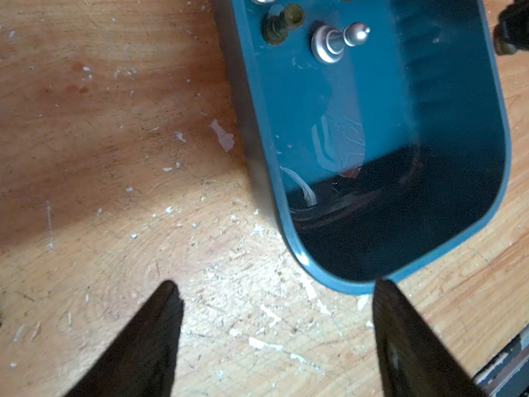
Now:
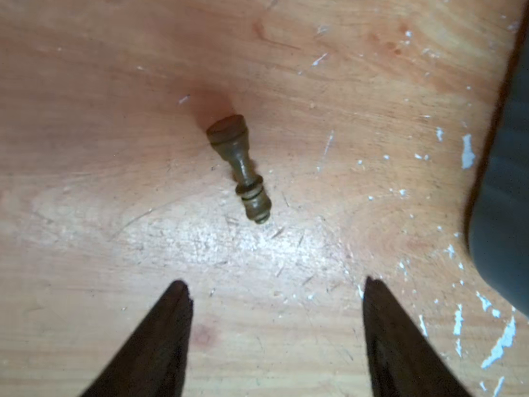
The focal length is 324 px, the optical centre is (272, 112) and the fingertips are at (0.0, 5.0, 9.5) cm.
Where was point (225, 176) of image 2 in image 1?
out of view
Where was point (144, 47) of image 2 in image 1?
out of view
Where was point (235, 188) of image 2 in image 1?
out of view
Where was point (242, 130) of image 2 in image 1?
out of view
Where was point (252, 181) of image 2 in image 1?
out of view
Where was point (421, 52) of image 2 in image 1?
[112, 77]
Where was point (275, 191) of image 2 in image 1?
[6, 296]
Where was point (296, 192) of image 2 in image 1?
[35, 282]
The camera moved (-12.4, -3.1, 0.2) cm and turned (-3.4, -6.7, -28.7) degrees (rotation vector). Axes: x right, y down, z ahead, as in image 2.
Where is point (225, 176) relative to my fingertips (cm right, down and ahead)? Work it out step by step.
In image 1: out of view, so can't triangulate
Depth by eye ≈ 15.2 cm
Right of the camera ≈ -2.2 cm
Down from the camera ≈ 2.8 cm
Offset = (right, down, depth) - fingertips = (-2.2, 2.8, 15.2) - (0.0, 5.0, 9.5) = (-2.2, -2.2, 5.7) cm
Between the fingers? no
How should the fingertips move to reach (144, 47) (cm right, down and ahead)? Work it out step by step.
In image 1: out of view, so can't triangulate
Depth by eye ≈ 13.5 cm
Right of the camera ≈ -5.3 cm
Down from the camera ≈ -2.5 cm
Offset = (right, down, depth) - fingertips = (-5.3, -2.5, 13.5) - (0.0, 5.0, 9.5) = (-5.3, -7.5, 4.0) cm
Between the fingers? no
